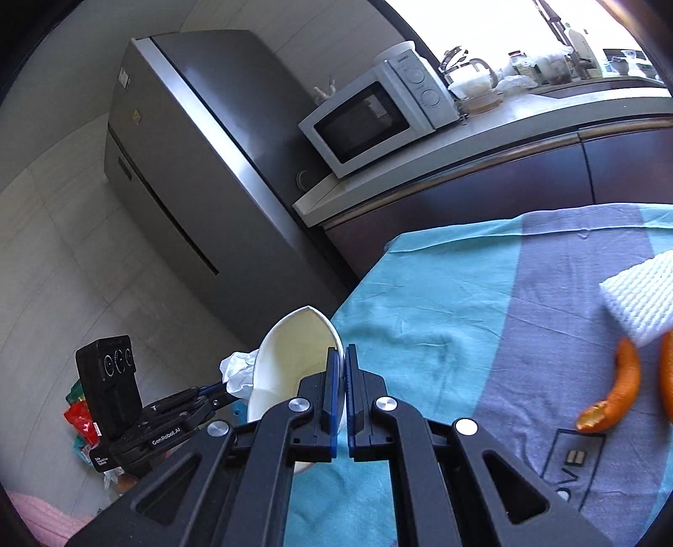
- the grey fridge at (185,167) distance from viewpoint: 65.9 cm
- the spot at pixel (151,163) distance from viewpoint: 70.7 cm
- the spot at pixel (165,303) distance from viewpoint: 122.9 cm
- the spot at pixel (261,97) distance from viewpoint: 72.1 cm
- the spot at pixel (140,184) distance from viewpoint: 84.1 cm
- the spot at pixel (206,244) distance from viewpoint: 91.7 cm
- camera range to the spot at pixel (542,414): 11.9 cm
